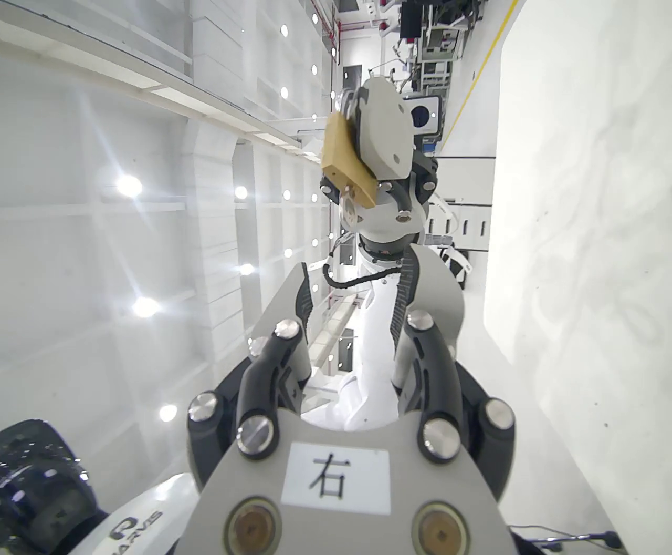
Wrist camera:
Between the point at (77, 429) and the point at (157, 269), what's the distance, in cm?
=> roughly 201.7 centimetres
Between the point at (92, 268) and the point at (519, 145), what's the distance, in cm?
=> roughly 380.3 centimetres
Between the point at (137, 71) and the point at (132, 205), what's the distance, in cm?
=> roughly 144.3 centimetres
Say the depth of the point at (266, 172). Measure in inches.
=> It's 207.0 inches away.
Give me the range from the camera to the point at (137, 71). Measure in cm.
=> Roughly 231.8 centimetres.
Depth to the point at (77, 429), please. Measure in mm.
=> 2473 millimetres or so.
